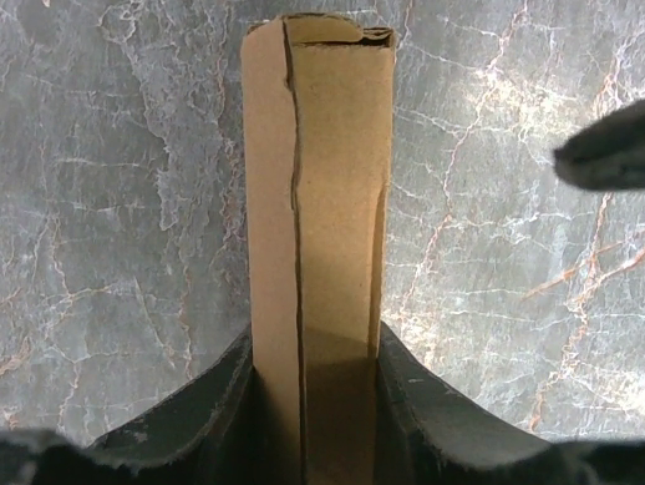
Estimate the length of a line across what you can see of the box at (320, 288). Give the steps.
Actual span ≈ 2.4 cm
Endpoints: (252, 288), (380, 288)
Apparent span = 380 − 252 = 128 px
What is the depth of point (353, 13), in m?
0.167
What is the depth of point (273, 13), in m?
0.166
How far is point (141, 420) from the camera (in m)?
0.083
